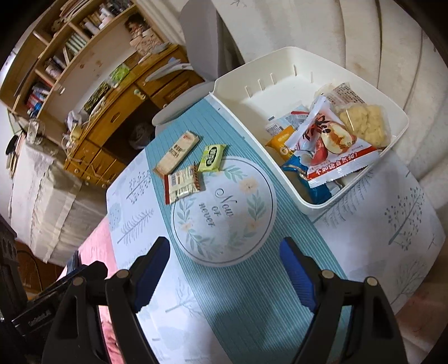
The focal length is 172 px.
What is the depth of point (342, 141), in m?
0.14
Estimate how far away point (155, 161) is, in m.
0.41
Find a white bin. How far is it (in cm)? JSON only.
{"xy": [241, 81], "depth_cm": 31.9}
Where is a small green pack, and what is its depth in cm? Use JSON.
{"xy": [212, 158], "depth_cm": 31.8}
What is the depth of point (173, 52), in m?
0.71
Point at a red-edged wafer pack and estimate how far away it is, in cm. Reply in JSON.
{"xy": [183, 185], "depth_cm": 32.9}
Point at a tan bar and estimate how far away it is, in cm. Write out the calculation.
Position in the image: (177, 152)
Endpoints: (158, 174), (194, 133)
Apparent size = sqrt((194 - 158)**2 + (174 - 133)**2) = 55 px
Actual size ~ 12.3 cm
Distance from the camera = focal length * actual size / apparent size = 172 * 12.3 / 55 = 38.5 cm
